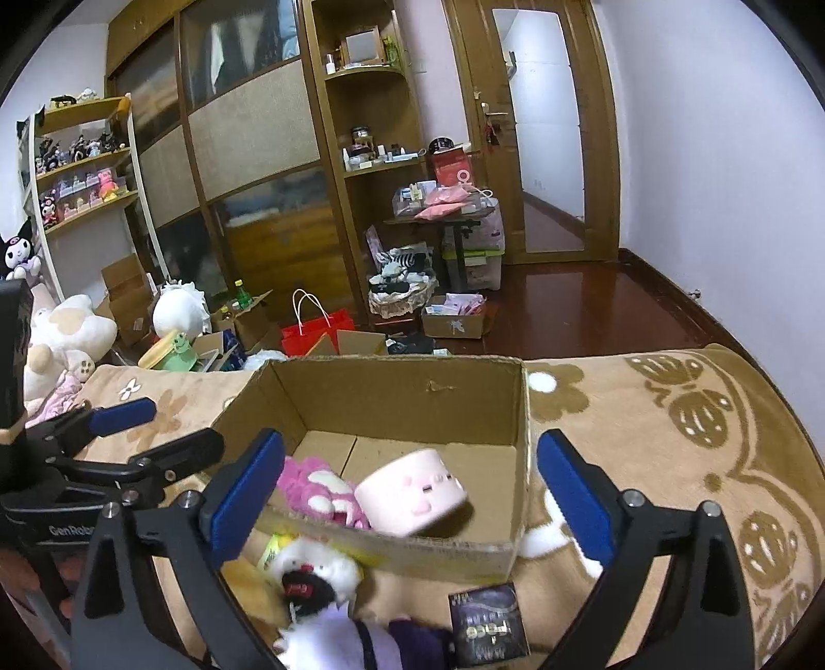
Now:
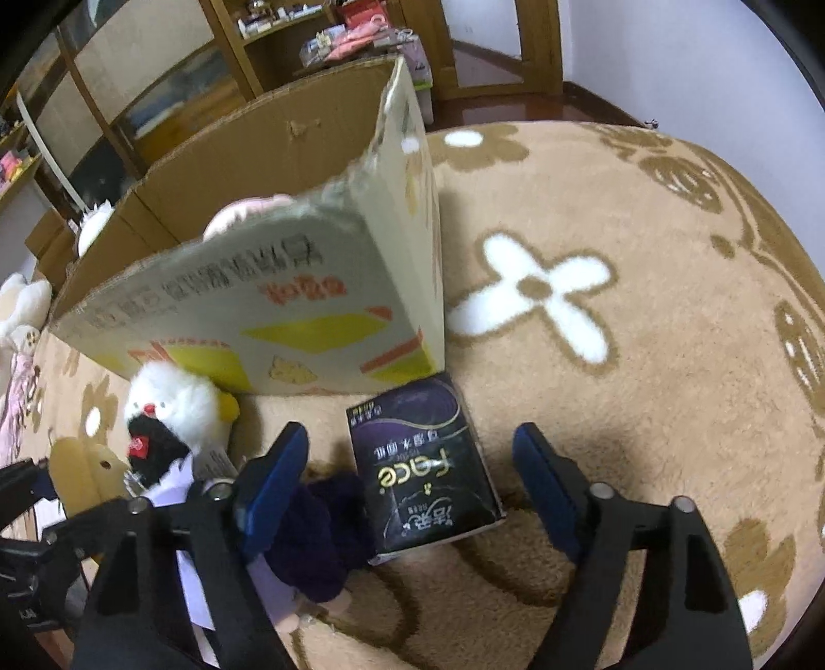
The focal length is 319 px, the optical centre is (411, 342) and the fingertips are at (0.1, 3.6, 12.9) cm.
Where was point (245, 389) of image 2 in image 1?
[371, 566]
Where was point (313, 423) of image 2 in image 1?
[415, 594]
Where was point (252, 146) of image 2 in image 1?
[396, 385]
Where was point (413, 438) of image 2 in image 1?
[489, 615]
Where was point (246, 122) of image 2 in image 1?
[395, 366]
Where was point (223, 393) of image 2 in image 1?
[360, 567]
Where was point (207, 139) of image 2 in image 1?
[357, 363]
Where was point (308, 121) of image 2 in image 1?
[444, 385]
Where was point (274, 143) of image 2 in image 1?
[413, 387]
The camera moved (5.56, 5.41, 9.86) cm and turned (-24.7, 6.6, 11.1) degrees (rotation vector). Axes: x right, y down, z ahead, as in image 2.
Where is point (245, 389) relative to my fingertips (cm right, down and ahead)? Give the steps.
Match in image 1: (371, 566)
Lens distortion: too large to triangulate
Depth by eye ≈ 15.5 cm
Right of the camera ≈ -9.0 cm
Down from the camera ≈ 2.6 cm
Offset = (right, down, depth) − fingertips = (-9.0, 2.6, 15.5) − (0.1, 3.6, 12.9) = (-9.1, -1.0, 2.6) cm
Between the fingers? no
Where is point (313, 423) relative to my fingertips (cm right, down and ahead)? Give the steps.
Match in image 1: (415, 594)
Lens distortion: too large to triangulate
Depth by eye ≈ 15.0 cm
Right of the camera ≈ -4.9 cm
Down from the camera ≈ 4.0 cm
Offset = (right, down, depth) − fingertips = (-4.9, 4.0, 15.0) − (0.1, 3.6, 12.9) = (-5.0, 0.4, 2.1) cm
Between the fingers? no
